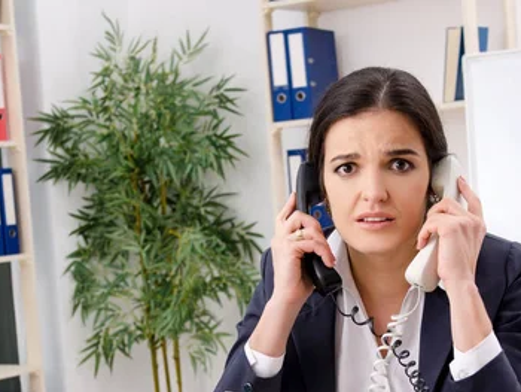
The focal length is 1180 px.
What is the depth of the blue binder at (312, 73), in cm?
417.6
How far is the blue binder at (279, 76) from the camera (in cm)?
419.9
